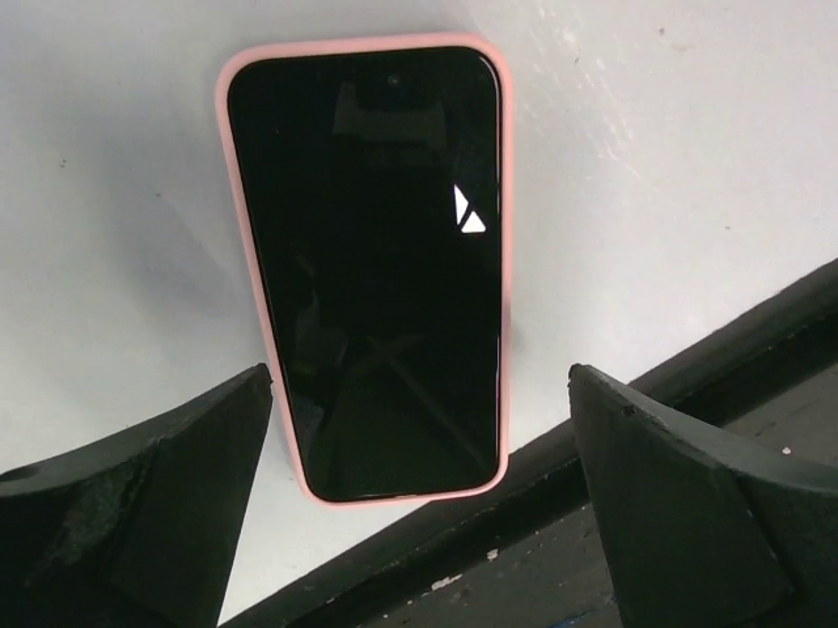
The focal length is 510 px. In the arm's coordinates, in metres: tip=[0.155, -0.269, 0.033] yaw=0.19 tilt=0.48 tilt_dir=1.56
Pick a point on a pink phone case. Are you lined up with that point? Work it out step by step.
Pink phone case: pixel (440, 39)
Going straight down, the gripper lands at: (413, 355)
Gap right in the picture ~ 0.008 m
Gap up in the picture ~ 0.089 m
Picture right, in the arm's axes = (cos(yaw), sin(yaw)) = (cos(0.19), sin(0.19)) = (0.982, 0.189)
Picture up, in the arm's axes = (-sin(yaw), cos(yaw)) = (-0.189, 0.982)
Move = gap right * picture right + gap up * picture up = 0.008 * (0.982, 0.189) + 0.089 * (-0.189, 0.982) = (-0.009, 0.089) m
Target = tip + move = (0.155, -0.269) + (-0.009, 0.089) = (0.146, -0.180) m
Distance to move = sqrt((-0.009)**2 + 0.089**2) = 0.089 m
Lined up (within 0.02 m)? 0.089 >= 0.02, so no
